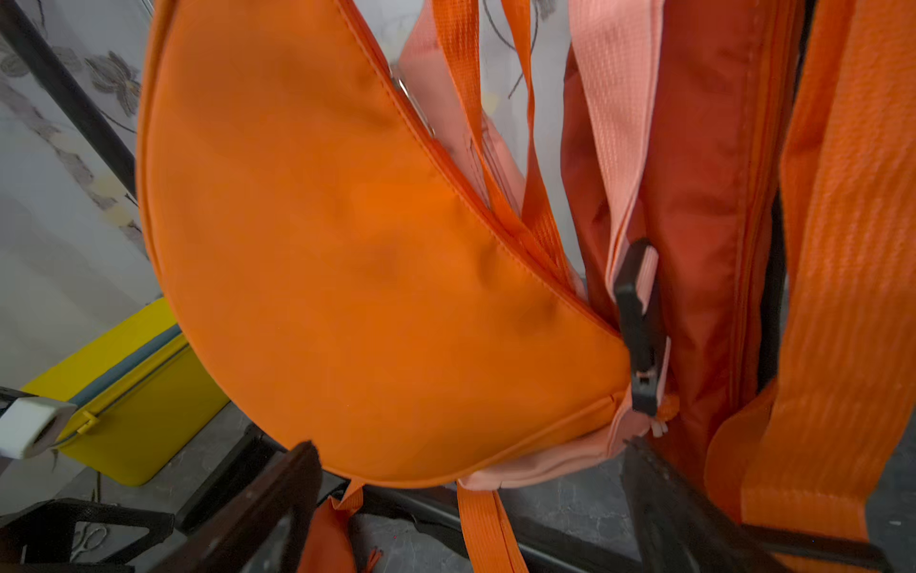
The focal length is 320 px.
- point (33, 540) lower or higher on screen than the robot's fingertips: lower
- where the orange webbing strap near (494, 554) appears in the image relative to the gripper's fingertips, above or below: below
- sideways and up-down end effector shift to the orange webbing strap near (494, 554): 2.7 centimetres to the right; 27.0 centimetres down
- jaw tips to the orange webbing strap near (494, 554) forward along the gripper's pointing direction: 10.4 centimetres
